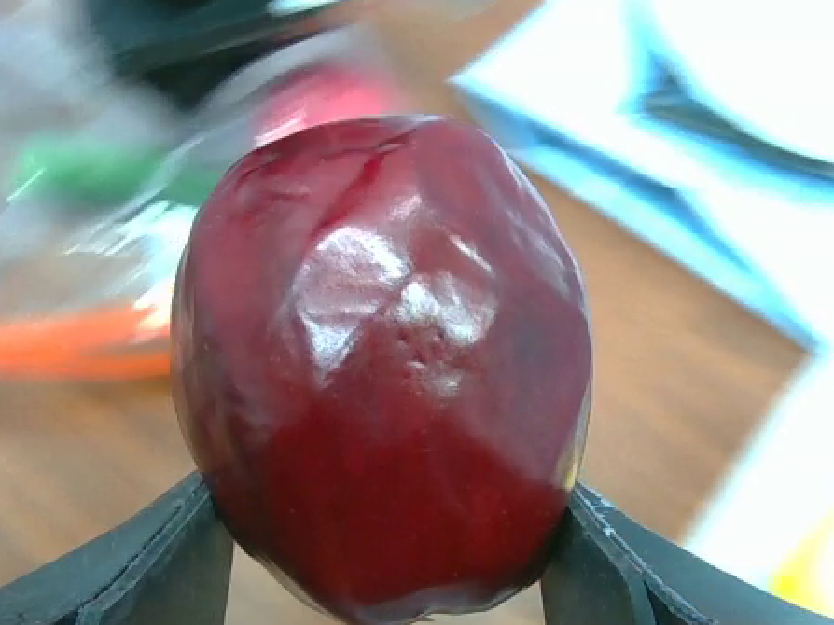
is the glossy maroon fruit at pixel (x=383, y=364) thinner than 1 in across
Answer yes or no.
No.
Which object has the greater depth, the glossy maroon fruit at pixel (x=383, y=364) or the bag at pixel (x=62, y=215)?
bag
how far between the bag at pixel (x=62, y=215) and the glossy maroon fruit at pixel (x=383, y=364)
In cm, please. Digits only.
30.7
